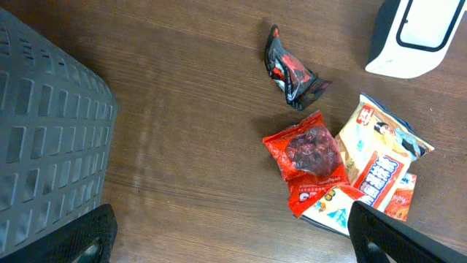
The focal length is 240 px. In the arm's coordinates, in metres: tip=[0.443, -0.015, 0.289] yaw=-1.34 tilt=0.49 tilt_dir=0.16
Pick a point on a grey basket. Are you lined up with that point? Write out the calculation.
Grey basket: at (59, 102)
Going straight down, the gripper lands at: (226, 157)
Offset right in the image ≈ -0.158 m
Offset up in the image ≈ 0.064 m
Image right, in the arm's axes = (cos(yaw), sin(yaw)) = (cos(-1.34), sin(-1.34)) = (0.229, -0.973)
Image up, in the arm's axes = (-sin(yaw), cos(yaw)) = (0.973, 0.229)
Move = offset right · image right + offset up · image up = -0.158 · (0.229, -0.973) + 0.064 · (0.973, 0.229) = (0.026, 0.168) m
Target = tip + move = (0.443, -0.015) + (0.026, 0.168) = (0.469, 0.153) m
Length of the move = √(0.026² + 0.168²) = 0.170 m
Lined up (within 0.02 m)? 0.170 ≥ 0.02, so no
